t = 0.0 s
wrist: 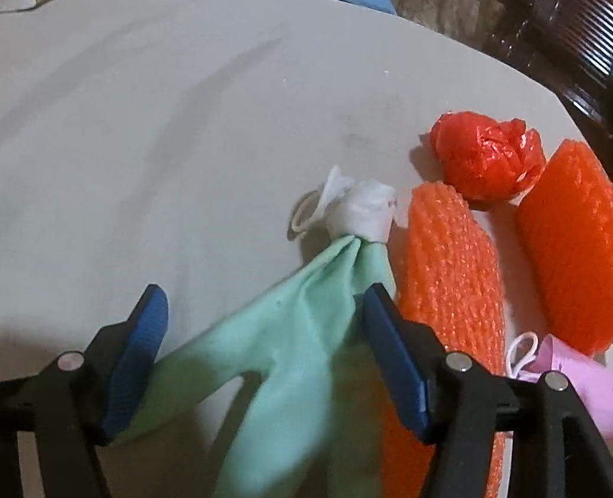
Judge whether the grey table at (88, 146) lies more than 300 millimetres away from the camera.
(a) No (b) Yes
a
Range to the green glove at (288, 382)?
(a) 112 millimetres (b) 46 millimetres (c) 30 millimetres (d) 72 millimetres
a
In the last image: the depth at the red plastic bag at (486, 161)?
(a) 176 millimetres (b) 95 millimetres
a
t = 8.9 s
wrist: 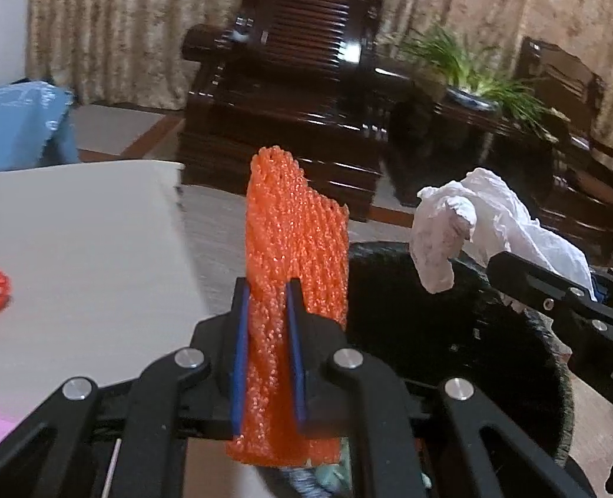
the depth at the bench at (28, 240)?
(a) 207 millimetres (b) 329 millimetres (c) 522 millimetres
b
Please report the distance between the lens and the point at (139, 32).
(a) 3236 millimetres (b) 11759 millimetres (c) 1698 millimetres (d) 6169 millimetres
c
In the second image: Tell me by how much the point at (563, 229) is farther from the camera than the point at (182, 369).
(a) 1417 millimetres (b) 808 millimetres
a
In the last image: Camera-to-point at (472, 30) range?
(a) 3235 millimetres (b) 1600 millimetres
b
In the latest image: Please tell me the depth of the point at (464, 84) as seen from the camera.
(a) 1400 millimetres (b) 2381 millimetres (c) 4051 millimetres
a
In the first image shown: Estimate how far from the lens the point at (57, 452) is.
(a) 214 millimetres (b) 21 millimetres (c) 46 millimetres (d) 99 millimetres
c
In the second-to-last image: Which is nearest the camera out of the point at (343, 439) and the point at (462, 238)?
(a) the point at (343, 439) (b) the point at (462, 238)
a
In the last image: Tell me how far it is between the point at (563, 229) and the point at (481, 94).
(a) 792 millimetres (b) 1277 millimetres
a
